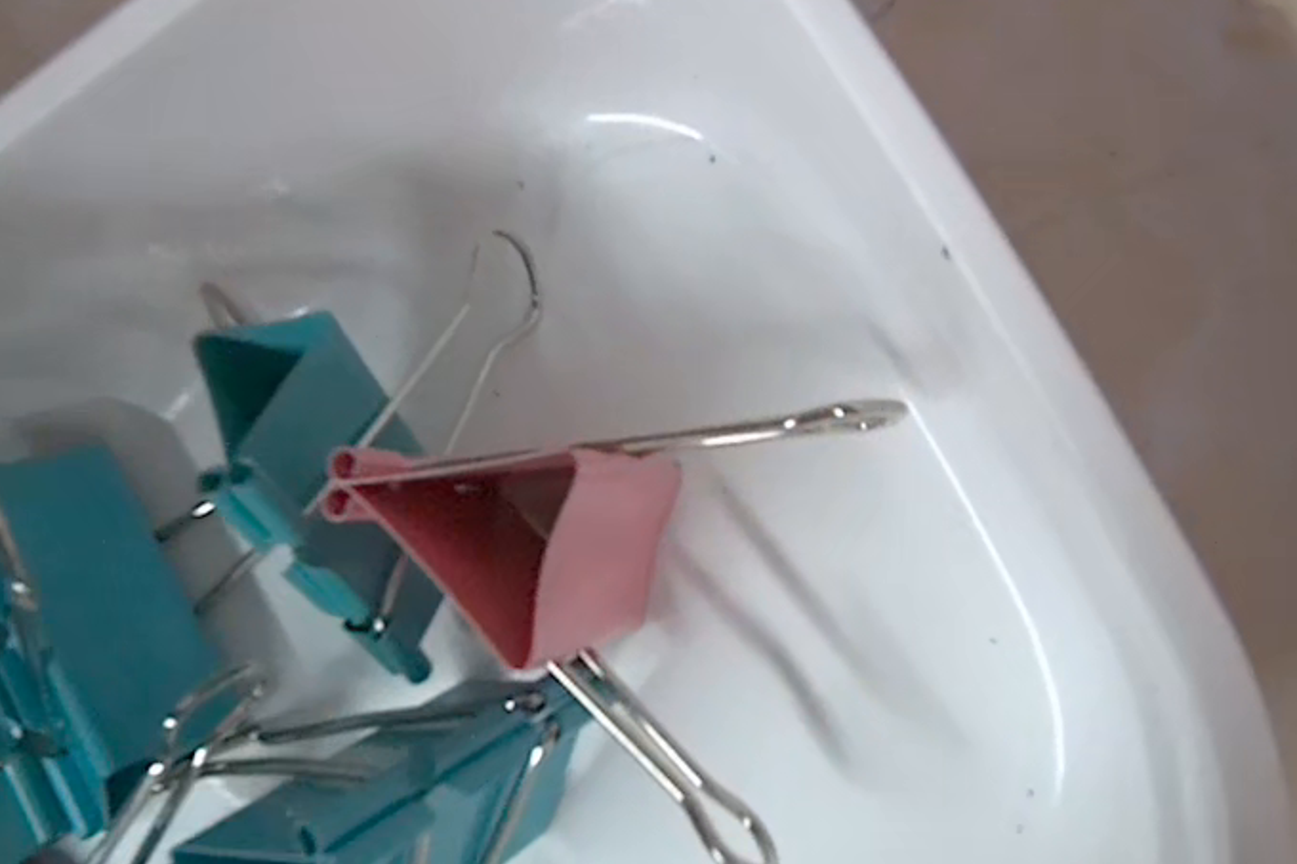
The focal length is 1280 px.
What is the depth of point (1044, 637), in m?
0.182
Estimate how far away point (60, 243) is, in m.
0.175
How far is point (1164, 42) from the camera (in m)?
0.194
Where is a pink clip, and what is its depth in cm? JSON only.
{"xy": [527, 534], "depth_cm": 16.3}
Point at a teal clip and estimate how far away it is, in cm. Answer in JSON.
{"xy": [285, 376], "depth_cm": 16.6}
